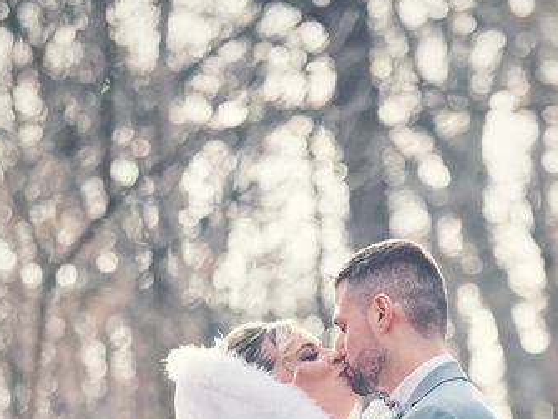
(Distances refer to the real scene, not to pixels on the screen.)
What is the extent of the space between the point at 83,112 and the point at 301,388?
23.3ft

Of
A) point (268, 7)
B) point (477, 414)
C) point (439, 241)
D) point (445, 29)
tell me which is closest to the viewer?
point (477, 414)

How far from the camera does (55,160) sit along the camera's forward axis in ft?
40.5

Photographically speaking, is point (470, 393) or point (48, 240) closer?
point (470, 393)

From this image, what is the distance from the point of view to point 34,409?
1292cm

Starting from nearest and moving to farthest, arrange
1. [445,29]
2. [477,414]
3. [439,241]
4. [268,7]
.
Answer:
[477,414]
[268,7]
[445,29]
[439,241]

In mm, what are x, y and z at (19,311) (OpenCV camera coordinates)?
(-1833, 720, 13505)

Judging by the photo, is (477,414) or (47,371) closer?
(477,414)

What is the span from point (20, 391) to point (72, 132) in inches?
107

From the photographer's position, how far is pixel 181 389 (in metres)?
5.23

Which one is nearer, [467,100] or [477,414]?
[477,414]

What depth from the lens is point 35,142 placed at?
40.8 feet

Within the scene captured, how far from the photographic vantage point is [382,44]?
12.9 meters

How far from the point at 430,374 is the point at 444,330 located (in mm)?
237

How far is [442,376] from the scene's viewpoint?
15.7 ft

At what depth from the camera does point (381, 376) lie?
4.91 m

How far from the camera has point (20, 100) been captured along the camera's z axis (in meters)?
12.1

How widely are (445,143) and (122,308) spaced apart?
3.85 metres

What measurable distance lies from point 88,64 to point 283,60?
1235 mm

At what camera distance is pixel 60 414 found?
47.6 ft

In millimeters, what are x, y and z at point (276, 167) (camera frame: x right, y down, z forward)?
(-16, -274, 12386)

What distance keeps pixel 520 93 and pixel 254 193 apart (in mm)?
2693

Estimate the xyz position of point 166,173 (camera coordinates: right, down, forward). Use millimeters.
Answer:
(-714, -227, 12204)
